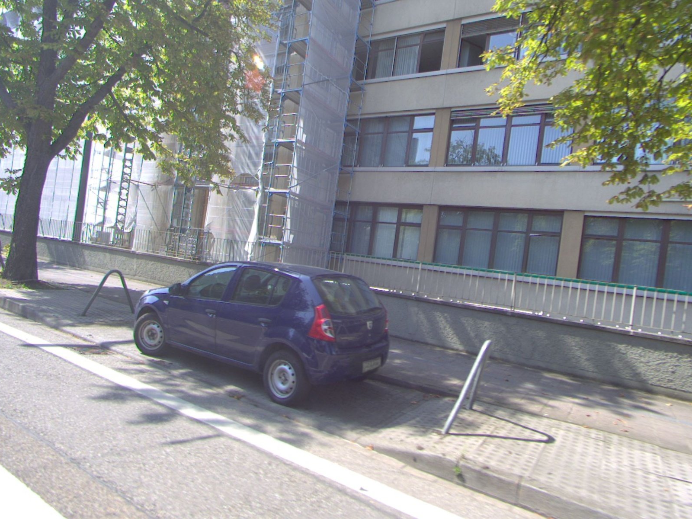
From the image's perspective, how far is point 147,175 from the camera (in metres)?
22.7

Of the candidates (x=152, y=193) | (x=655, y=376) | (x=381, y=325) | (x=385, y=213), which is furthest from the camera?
(x=152, y=193)

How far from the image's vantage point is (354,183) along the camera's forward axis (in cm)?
2114

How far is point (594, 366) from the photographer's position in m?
7.18

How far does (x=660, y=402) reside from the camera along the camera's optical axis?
6158 mm

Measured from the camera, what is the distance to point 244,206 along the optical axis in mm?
21299

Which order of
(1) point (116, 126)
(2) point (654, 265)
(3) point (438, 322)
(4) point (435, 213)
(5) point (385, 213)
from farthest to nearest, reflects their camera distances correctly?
(5) point (385, 213) > (4) point (435, 213) > (2) point (654, 265) > (1) point (116, 126) > (3) point (438, 322)

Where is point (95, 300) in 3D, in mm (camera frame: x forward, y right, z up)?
(9722, -5509, -887)

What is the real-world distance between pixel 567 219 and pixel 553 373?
10238 mm

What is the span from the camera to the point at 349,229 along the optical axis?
2139cm

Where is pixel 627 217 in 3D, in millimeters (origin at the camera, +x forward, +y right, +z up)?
(14864, 10146, 1471)

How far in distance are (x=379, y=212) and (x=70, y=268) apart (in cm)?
1286

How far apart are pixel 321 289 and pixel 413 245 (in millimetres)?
15232

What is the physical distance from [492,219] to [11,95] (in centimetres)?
1606

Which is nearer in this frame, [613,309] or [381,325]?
[381,325]

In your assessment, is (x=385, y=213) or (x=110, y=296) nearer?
(x=110, y=296)

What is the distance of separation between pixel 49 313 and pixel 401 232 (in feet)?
48.3

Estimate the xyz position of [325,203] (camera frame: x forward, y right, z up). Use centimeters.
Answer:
(1933, -89, 242)

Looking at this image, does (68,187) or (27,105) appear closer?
(27,105)

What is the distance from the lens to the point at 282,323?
492cm

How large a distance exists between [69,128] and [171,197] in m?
13.4

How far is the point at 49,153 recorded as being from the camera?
34.4 ft

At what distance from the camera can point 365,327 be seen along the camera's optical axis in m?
5.09
